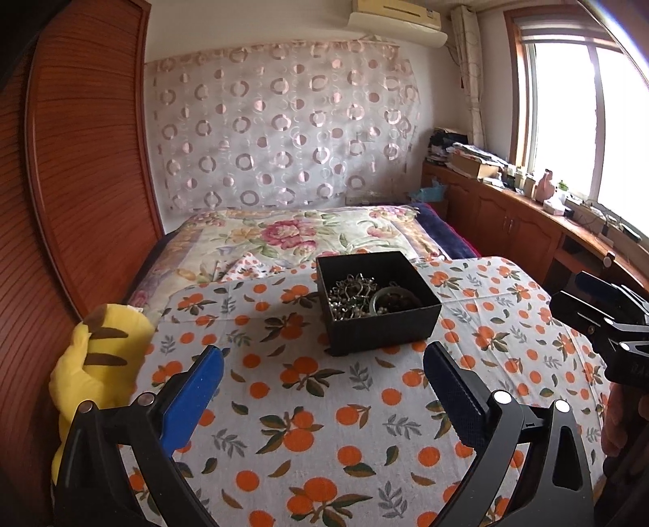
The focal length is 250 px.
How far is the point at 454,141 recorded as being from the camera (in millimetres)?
1717

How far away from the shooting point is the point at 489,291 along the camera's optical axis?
363 millimetres

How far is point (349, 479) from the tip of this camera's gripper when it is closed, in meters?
0.14

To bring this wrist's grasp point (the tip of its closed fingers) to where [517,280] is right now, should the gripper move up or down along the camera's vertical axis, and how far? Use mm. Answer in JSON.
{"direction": "up", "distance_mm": 26}

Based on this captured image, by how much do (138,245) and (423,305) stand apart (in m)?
1.16

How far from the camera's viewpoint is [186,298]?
0.36 m

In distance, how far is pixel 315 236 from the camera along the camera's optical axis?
115.2 centimetres

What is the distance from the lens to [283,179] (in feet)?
6.53

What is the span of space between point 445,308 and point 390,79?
2.17m

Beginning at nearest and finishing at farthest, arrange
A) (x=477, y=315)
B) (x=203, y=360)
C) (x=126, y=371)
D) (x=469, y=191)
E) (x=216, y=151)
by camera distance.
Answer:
(x=203, y=360) → (x=477, y=315) → (x=126, y=371) → (x=469, y=191) → (x=216, y=151)

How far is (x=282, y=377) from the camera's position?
25.1 centimetres

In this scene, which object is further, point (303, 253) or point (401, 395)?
point (303, 253)

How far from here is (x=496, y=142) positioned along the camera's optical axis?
4.936 ft

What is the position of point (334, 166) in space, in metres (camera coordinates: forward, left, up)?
(1.998, -0.092, 0.944)

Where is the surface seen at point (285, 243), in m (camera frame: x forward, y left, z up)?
(1.103, 0.173, 0.145)

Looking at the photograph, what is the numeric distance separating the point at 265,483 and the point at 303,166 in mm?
2112

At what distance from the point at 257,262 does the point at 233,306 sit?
0.62 metres

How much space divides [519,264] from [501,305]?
1.24 metres

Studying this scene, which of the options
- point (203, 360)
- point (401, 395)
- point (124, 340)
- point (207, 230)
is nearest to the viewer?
point (203, 360)

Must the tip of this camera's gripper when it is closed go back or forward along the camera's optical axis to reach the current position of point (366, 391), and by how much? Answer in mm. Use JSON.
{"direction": "forward", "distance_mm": 104}

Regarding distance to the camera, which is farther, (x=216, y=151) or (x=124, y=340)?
(x=216, y=151)

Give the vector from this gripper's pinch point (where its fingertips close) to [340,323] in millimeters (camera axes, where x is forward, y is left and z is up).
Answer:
(115, -17, -12)

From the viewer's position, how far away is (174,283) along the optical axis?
2.399 feet

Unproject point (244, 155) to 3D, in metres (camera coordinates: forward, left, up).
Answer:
(1.806, 0.654, 0.993)

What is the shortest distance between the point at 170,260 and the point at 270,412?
0.88 metres

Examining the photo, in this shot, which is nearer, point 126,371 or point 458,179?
point 126,371

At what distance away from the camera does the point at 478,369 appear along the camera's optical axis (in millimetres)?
242
